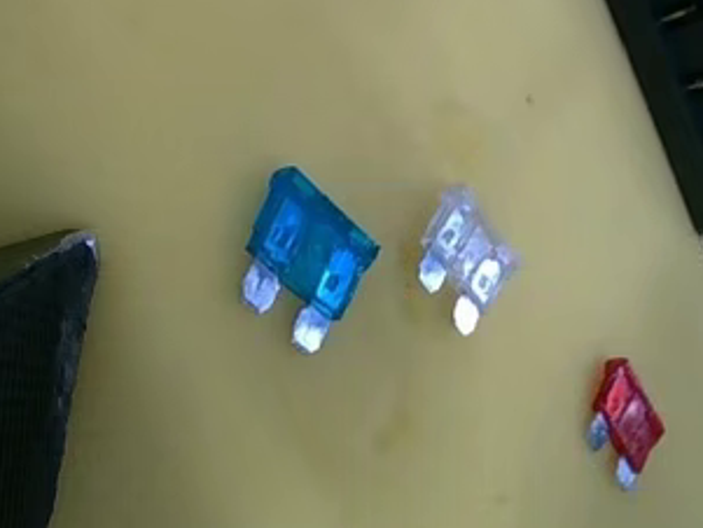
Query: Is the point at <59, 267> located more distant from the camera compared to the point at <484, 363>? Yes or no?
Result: no
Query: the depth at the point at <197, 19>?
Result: 4.5 inches
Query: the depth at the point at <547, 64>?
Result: 7.3 inches
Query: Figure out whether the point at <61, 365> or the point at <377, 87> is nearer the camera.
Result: the point at <61, 365>
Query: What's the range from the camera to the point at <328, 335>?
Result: 4.7 inches
